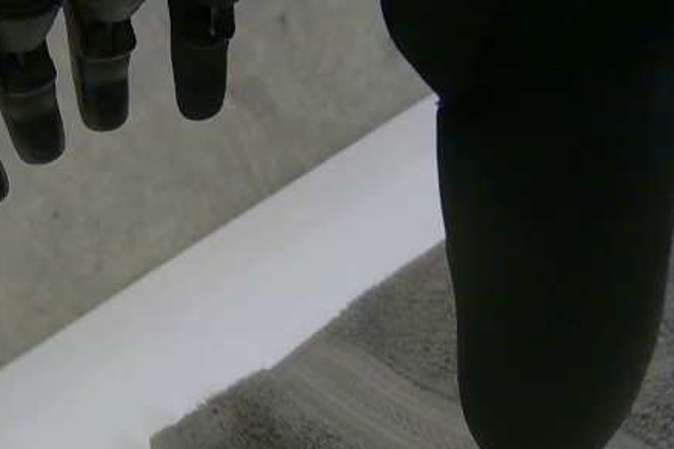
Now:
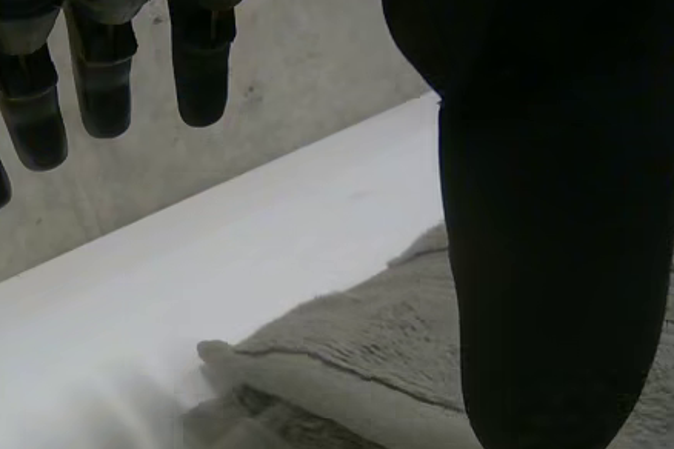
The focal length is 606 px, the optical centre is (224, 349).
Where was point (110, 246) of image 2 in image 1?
[286, 201]
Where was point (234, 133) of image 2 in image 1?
[377, 84]
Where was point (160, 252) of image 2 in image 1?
[344, 197]
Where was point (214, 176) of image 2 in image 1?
[363, 127]
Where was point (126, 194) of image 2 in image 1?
[289, 154]
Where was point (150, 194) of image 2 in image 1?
[308, 152]
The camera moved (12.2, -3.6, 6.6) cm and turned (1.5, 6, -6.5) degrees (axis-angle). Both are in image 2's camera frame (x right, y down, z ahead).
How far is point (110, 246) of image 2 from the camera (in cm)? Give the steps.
In image 1: (286, 201)
Lens distortion: small
Corrected for the turn = (286, 201) rotated by (-1.5, -6, 6.5) degrees = (238, 223)
Disparity in x = 238 − 110 = 128 px
Pixels from centre = 238 − 224 = 14 px
Depth = (focal length × move right − pixels from centre × move ahead) ÷ disparity = (606 × 12.2 − 14 × 6.6) ÷ 128 = (7393.2 − 92.4) ÷ 128 = 7300.8 ÷ 128 = 57.0 cm
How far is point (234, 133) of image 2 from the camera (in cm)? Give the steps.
In image 1: (377, 84)
Lens distortion: small
Corrected for the turn = (377, 84) rotated by (-1.5, -6, 6.5) degrees = (337, 123)
Disparity in x = 337 − 234 = 103 px
Pixels from centre = 337 − 224 = 113 px
Depth = (focal length × move right − pixels from centre × move ahead) ÷ disparity = (606 × 12.2 − 113 × 6.6) ÷ 103 = (7393.2 − 745.8) ÷ 103 = 6647.4 ÷ 103 = 64.5 cm
